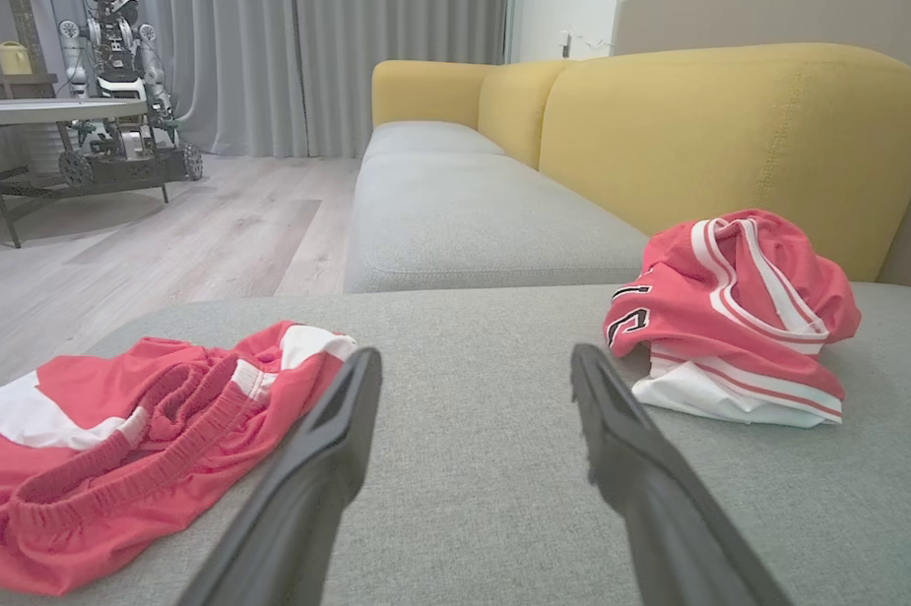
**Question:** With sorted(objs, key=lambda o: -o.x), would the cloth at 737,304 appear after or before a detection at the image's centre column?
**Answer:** Before.

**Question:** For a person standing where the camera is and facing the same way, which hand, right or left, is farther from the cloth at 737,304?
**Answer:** Left.

